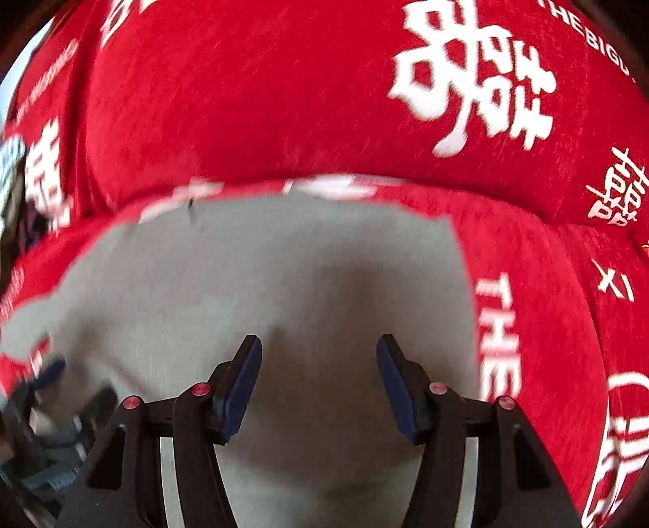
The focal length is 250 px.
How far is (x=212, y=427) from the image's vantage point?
0.062 m

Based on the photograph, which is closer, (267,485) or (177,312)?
(267,485)

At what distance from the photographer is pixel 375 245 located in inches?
7.18

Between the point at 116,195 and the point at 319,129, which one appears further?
the point at 116,195

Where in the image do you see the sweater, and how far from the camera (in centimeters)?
(264, 284), 17.5 centimeters

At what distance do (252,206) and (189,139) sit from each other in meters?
0.116

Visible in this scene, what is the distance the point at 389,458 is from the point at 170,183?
15.20 inches

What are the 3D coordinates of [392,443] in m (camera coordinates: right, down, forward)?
(0.037, 0.084, 0.102)

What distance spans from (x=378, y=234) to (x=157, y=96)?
0.286m

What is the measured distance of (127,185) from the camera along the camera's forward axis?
29.5 cm

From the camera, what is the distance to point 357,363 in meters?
0.132

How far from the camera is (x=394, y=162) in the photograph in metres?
0.229

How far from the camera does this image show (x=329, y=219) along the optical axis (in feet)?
0.686

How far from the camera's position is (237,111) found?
0.649 feet

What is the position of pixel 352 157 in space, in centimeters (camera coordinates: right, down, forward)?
(3.5, -12.2, 23.3)

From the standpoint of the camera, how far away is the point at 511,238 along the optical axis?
7.76 inches

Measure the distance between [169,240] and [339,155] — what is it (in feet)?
0.644

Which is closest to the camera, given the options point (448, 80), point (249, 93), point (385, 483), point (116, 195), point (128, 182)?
point (385, 483)
